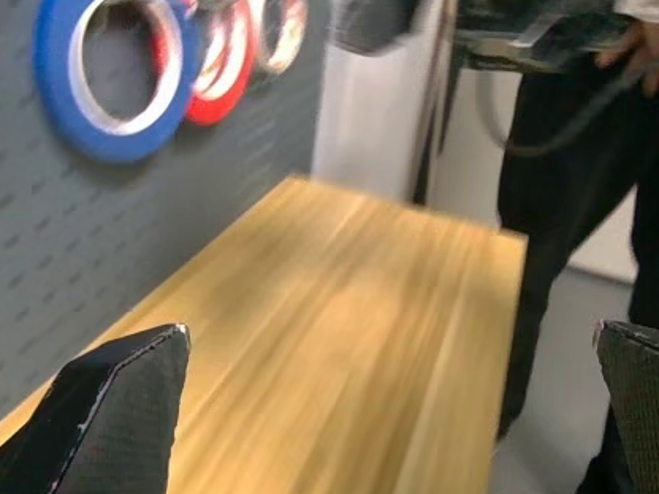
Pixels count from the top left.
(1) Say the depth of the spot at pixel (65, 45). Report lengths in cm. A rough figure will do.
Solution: 33
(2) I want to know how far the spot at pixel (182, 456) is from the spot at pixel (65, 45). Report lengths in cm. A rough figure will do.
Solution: 23
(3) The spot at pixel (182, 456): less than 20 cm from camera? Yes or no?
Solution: No.
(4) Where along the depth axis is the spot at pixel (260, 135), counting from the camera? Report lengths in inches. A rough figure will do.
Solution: 24
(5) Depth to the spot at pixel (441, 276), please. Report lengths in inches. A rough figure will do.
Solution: 22
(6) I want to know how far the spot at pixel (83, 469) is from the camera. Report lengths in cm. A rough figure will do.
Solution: 6
